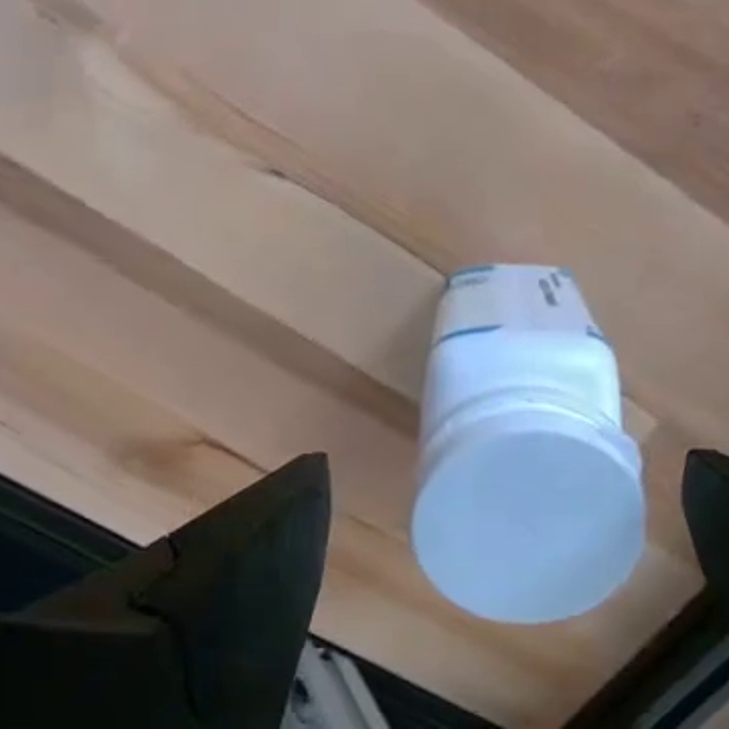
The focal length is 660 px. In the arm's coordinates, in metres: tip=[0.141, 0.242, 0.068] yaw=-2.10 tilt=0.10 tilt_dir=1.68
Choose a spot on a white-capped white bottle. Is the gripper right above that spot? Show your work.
White-capped white bottle: at (525, 476)
Going straight down, the gripper lands at: (516, 477)
Offset right in the image ~ 0.001 m
Offset up in the image ~ 0.004 m
Image right, in the arm's axes = (cos(yaw), sin(yaw)) = (cos(-2.10), sin(-2.10)) = (-0.505, -0.863)
Image up, in the arm's axes = (-sin(yaw), cos(yaw)) = (0.863, -0.505)
Move = offset right * image right + offset up * image up = 0.001 * (-0.505, -0.863) + 0.004 * (0.863, -0.505) = (0.003, -0.003) m
Goal = tip + move = (0.141, 0.242) + (0.003, -0.003) = (0.144, 0.239) m
Distance to move = sqrt(0.003**2 + (-0.003)**2) = 0.004 m
Lined up (within 0.02 m)? 0.004 < 0.02, so yes
